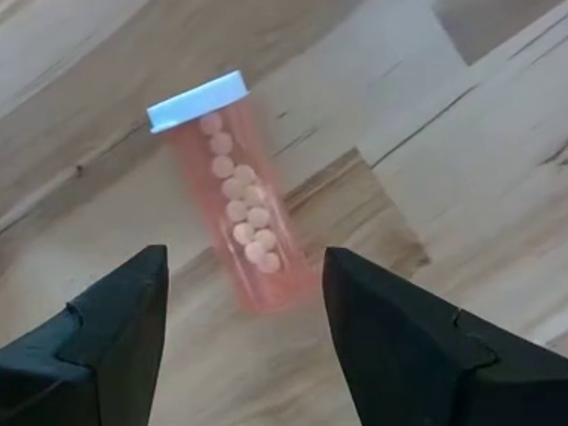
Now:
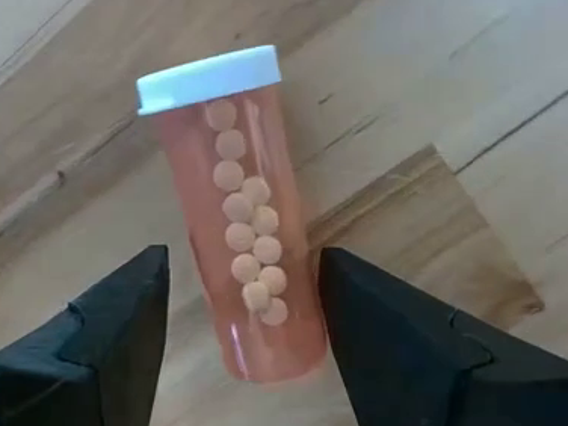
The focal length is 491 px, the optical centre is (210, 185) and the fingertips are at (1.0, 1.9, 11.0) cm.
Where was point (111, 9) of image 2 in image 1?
[128, 41]
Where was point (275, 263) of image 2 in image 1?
[265, 226]
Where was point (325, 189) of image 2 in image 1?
[284, 178]
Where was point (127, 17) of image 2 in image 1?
[140, 47]
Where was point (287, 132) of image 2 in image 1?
[257, 136]
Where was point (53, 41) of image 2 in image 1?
[79, 63]
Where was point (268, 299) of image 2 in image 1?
[264, 254]
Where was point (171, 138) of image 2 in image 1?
[176, 144]
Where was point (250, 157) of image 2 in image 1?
[236, 151]
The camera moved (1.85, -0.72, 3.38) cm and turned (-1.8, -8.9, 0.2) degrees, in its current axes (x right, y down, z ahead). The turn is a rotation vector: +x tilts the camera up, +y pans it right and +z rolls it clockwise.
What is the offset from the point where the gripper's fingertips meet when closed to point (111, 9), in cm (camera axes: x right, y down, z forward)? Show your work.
Match in image 1: (128, 41)
Lens distortion: small
Corrected for the turn = (128, 41) rotated by (1.8, 8.9, -0.2) degrees = (204, 26)
Parallax in x = 204 - 111 = 93 px
Pixels from centre = 204 - 210 = -6 px
Depth = (focal length * move right - pixels from centre * move ahead) / parallax = (491 * 1.85 - (-6) * 3.38) / 93 = (908.35 - (-20.28)) / 93 = 928.63 / 93 = 10.0 cm
Right of the camera = (x - centre x) * depth / focal length = (111 - 210) * 10.0 / 491 = -2.0 cm
Down from the camera = (y - centre y) * depth / focal length = (9 - 185) * 10.0 / 491 = -3.6 cm
From the fingertips = (right, down, depth) - fingertips = (-2.0, -3.6, 10.0) - (1.0, 1.9, 11.0) = (-3.0, -5.5, -1.0) cm
If I closed now, would that point be between the fingertips? no
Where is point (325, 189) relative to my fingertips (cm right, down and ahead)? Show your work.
Match in image 1: (284, 178)
Lens distortion: small
Corrected for the turn = (284, 178) rotated by (1.8, 8.9, -0.2) degrees = (365, 162)
Parallax in x = 365 - 325 = 40 px
Pixels from centre = 365 - 210 = 155 px
Depth = (focal length * move right - pixels from centre * move ahead) / parallax = (491 * 1.85 - 155 * 3.38) / 40 = (908.35 - 523.9) / 40 = 384.45 / 40 = 9.6 cm
Right of the camera = (x - centre x) * depth / focal length = (325 - 210) * 9.6 / 491 = 2.2 cm
Down from the camera = (y - centre y) * depth / focal length = (189 - 185) * 9.6 / 491 = 0.1 cm
From the fingertips = (right, down, depth) - fingertips = (2.2, 0.1, 9.6) - (1.0, 1.9, 11.0) = (1.2, -1.8, -1.4) cm
If I closed now, would that point be between the fingertips? no
